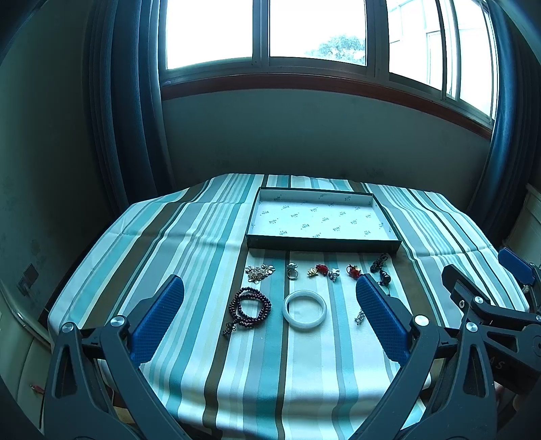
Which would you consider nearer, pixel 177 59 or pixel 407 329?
pixel 407 329

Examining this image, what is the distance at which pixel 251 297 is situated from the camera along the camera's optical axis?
0.32 metres

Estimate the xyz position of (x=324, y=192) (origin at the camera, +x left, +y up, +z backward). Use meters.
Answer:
(-0.151, 0.075, -0.562)

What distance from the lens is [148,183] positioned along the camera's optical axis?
0.82m

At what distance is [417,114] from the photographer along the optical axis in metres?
0.74

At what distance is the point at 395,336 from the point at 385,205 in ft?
2.05

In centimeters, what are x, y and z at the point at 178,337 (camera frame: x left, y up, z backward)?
(13.6, -17.7, -25.0)

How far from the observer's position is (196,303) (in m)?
0.31

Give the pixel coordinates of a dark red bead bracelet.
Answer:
(250,307)

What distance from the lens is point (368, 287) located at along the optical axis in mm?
95

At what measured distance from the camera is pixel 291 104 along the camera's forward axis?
809 mm

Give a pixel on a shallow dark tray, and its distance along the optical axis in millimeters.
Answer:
[322,244], 397 millimeters

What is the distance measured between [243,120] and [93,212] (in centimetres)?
88.4

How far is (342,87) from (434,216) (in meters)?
0.65

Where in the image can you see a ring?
(292, 271)

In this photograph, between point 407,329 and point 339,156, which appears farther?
point 339,156

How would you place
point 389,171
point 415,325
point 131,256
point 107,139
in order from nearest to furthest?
point 415,325, point 131,256, point 107,139, point 389,171

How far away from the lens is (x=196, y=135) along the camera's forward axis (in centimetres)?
91.0

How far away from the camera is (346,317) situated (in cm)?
28.5

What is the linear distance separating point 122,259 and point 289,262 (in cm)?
36.6

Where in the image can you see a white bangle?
(305, 307)
